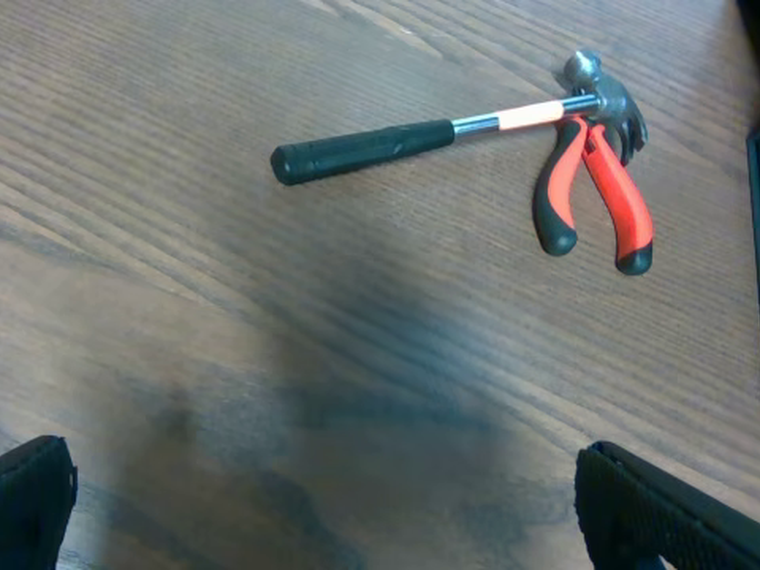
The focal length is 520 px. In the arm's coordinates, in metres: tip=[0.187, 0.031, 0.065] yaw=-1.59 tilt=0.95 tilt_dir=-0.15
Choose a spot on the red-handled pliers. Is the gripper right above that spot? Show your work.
Red-handled pliers: pixel (581, 141)
Where the gripper would land: (280, 503)
Gap right in the image ≈ 0.135 m
Gap up in the image ≈ 0.161 m
Image right, in the arm's axes = (cos(yaw), sin(yaw)) = (cos(-1.59), sin(-1.59)) = (-0.019, -1.000)
Image up, in the arm's axes = (-sin(yaw), cos(yaw)) = (1.000, -0.019)
Move = gap right · image right + gap up · image up = 0.135 · (-0.019, -1.000) + 0.161 · (1.000, -0.019) = (0.158, -0.138) m
Target = tip + move = (0.187, 0.031) + (0.158, -0.138) = (0.345, -0.107) m
Length of the move = √(0.158² + (-0.138)²) = 0.210 m
Lined up (within 0.02 m)? 0.210 ≥ 0.02, so no
